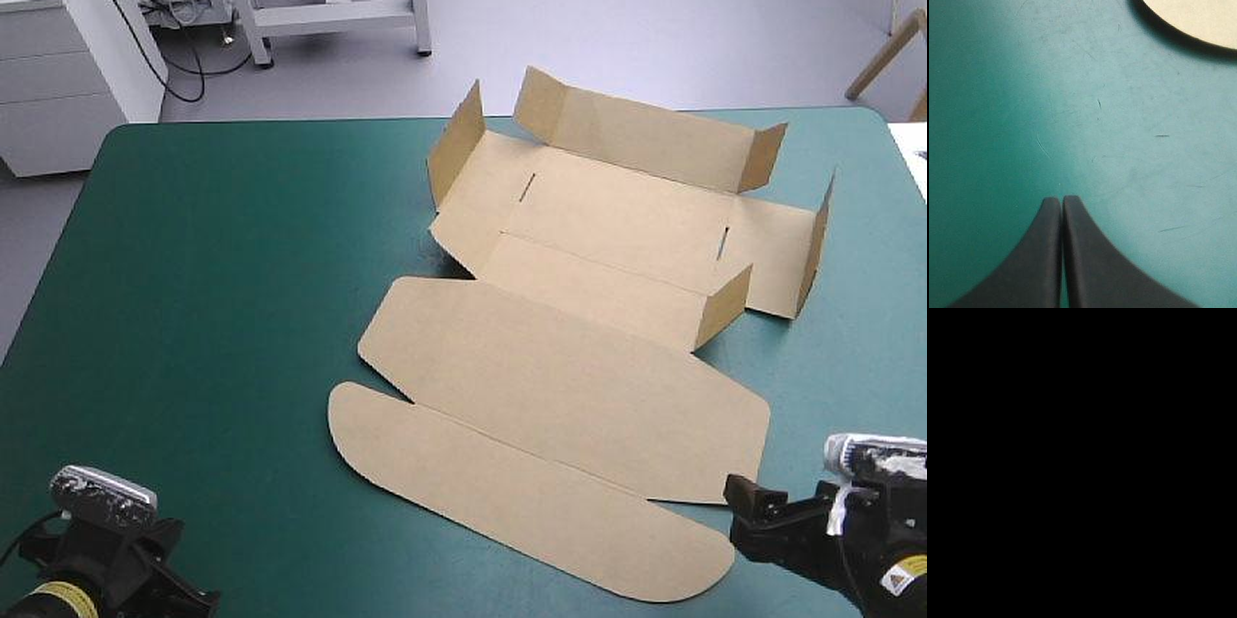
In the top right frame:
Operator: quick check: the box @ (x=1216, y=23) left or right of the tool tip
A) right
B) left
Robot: A
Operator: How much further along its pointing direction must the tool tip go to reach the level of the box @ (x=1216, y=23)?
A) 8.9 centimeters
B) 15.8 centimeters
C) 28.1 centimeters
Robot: B
